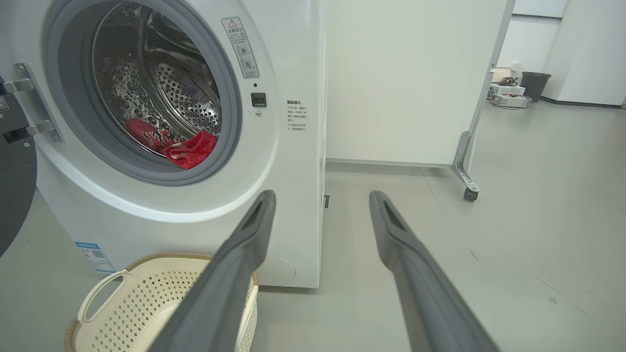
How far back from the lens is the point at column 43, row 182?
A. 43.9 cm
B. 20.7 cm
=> A
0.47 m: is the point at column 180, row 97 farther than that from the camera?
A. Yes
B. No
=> A
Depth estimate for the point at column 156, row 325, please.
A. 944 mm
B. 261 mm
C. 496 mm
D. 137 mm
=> C
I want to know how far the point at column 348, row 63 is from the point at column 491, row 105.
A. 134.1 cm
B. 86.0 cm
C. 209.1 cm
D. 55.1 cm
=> C
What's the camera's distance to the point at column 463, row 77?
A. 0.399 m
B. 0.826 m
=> B
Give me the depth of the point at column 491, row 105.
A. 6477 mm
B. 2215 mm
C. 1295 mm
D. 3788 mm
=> B
